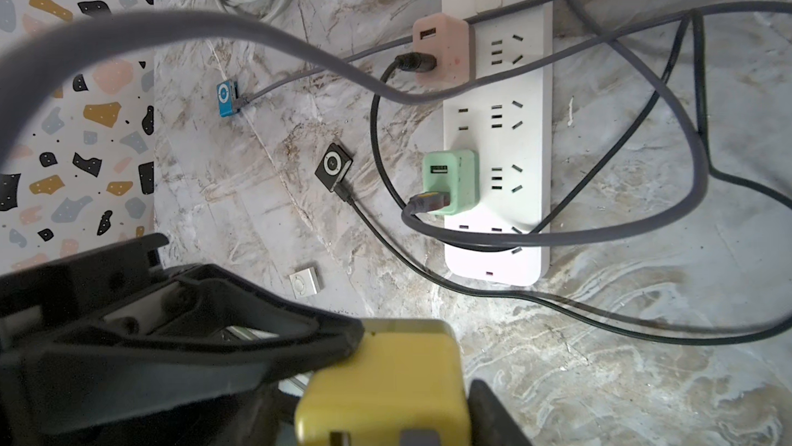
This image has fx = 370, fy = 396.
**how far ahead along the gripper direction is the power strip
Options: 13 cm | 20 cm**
20 cm

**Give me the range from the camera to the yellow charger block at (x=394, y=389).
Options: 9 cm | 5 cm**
9 cm

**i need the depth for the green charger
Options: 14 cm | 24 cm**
24 cm

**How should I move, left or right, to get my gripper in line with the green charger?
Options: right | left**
right

